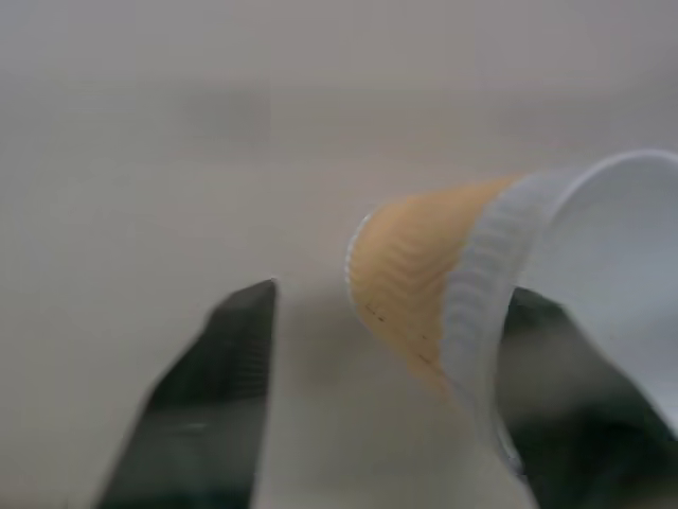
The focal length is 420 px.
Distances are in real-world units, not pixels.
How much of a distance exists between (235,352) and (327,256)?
0.084 meters

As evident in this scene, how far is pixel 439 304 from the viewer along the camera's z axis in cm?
9.2

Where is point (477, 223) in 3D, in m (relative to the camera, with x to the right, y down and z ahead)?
(0.030, -0.007, 0.088)

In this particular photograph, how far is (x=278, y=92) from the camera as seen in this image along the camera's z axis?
0.471 feet

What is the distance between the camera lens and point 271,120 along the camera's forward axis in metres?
0.144

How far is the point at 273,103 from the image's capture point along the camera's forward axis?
0.143 metres

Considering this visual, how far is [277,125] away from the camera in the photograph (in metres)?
0.145

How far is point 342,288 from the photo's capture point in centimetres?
15.4

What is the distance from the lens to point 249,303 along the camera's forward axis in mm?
85

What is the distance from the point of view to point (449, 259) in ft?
0.301

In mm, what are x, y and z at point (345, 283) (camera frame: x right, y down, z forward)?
(4, 11, 155)

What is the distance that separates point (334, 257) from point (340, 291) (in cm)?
1.3

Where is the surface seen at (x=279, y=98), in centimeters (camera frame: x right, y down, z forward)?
(-1.9, -5.4, 14.4)

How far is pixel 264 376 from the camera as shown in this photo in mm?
81
